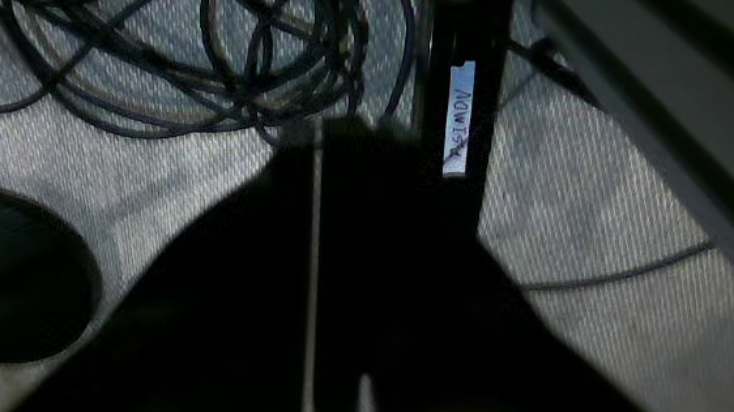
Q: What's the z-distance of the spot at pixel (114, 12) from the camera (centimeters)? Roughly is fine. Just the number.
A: 43
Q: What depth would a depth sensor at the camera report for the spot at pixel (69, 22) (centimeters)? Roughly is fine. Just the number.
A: 43
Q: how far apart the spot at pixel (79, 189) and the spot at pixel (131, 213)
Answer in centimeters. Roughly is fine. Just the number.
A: 4
